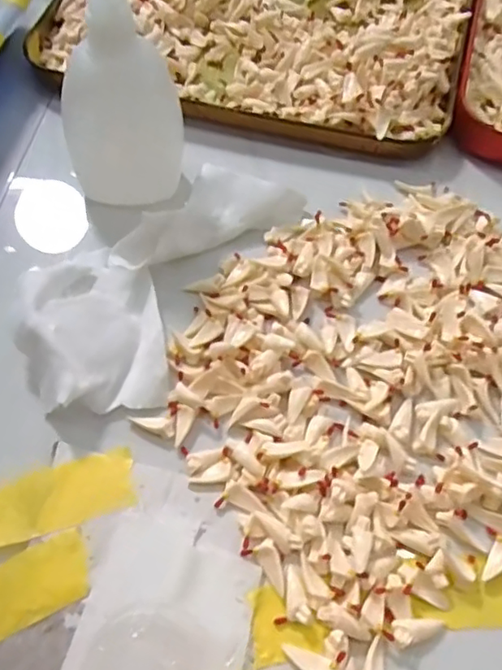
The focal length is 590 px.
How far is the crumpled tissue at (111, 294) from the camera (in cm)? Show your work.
Edges: (26, 371), (305, 204)
True size ≈ 12.0 cm
Apparent size = √((305 - 26)² + (371 - 204)²) = 325 px
Distance from the camera = focal length × true size / apparent size = 590 × 12.0 / 325 = 21.8 cm
